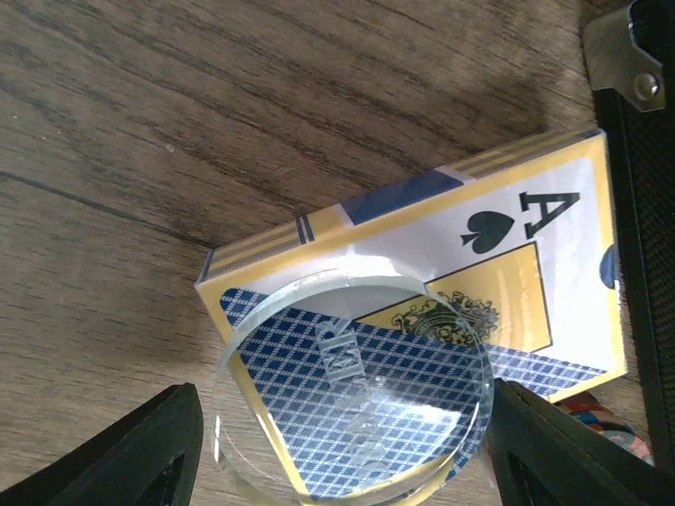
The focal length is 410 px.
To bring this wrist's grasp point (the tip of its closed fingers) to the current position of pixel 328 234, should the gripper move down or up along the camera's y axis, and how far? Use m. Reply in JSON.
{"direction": "up", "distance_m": 0.039}

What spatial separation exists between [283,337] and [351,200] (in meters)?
0.036

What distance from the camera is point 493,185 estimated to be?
85 millimetres

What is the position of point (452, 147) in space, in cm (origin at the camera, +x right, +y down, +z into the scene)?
(2.7, -2.7, 10.1)

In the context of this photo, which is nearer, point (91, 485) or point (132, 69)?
point (91, 485)

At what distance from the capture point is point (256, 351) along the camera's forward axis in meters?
0.087

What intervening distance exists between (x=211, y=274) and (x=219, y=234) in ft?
0.057

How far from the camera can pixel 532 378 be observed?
0.337 ft

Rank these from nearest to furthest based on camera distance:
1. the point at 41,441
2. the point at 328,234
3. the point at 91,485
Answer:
1. the point at 91,485
2. the point at 328,234
3. the point at 41,441

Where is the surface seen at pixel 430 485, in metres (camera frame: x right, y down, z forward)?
(0.023, 0.058, 0.104)

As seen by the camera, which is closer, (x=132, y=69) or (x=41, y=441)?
(x=132, y=69)

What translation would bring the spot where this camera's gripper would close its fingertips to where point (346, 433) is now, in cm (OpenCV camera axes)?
(0.1, 0.8, 0.3)

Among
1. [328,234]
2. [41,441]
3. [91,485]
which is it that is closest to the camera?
[91,485]

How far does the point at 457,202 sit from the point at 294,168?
38 millimetres

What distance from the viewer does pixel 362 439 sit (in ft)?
0.325

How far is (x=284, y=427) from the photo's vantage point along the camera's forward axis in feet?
0.316

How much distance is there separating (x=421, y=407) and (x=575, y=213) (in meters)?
0.056

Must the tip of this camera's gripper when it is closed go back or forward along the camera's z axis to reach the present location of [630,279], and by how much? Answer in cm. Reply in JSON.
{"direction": "forward", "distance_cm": 2.3}

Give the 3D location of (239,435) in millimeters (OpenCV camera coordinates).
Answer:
(-24, 43, 98)

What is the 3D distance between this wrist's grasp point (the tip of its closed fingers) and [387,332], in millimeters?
21

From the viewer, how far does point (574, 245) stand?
9.2 centimetres

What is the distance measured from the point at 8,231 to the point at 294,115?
0.069m

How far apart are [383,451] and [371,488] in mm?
12

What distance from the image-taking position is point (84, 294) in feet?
0.322

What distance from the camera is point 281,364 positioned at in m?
0.089

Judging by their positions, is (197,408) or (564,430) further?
(197,408)

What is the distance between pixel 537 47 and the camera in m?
0.096
